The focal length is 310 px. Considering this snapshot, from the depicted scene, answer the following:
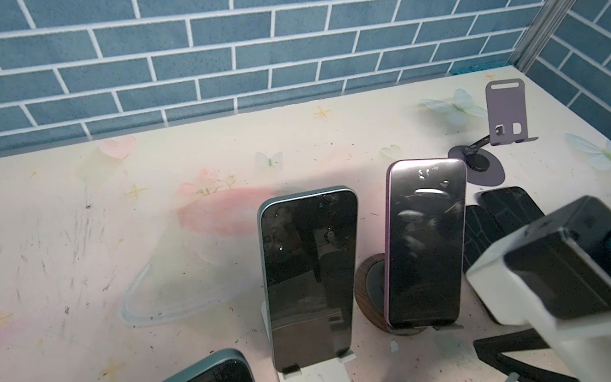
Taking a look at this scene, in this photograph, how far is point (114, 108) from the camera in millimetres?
462

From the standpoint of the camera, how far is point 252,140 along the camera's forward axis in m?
0.480

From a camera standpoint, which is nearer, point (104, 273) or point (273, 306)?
point (273, 306)

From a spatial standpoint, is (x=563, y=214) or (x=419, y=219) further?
(x=419, y=219)

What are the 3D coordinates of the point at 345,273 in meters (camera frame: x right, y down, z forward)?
(0.029, 0.060, 0.232)

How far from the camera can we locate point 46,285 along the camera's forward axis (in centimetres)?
30.0

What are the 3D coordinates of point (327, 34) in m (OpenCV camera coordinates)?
(0.031, -0.229, 0.524)

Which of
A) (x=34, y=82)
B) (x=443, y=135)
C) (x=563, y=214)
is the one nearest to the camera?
(x=563, y=214)

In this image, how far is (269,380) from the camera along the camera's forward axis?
10.87 inches

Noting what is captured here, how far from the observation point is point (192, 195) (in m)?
0.401

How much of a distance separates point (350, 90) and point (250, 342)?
476mm

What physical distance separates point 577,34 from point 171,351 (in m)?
0.852

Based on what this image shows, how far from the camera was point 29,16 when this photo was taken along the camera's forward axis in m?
0.351

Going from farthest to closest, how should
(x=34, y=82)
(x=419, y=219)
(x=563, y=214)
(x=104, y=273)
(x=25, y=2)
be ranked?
(x=34, y=82), (x=25, y=2), (x=104, y=273), (x=419, y=219), (x=563, y=214)

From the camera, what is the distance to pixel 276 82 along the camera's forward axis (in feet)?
1.791

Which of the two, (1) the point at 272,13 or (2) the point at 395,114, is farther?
(2) the point at 395,114

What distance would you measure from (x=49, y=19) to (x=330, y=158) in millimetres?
392

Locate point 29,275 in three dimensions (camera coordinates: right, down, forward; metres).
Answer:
(-0.307, 0.087, 0.303)

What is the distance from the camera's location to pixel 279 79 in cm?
54.4

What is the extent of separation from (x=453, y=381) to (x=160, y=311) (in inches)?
12.02

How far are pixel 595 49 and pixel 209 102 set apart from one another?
70.3cm

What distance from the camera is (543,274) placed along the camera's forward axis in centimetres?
12.0

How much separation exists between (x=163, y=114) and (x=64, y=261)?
10.55 inches
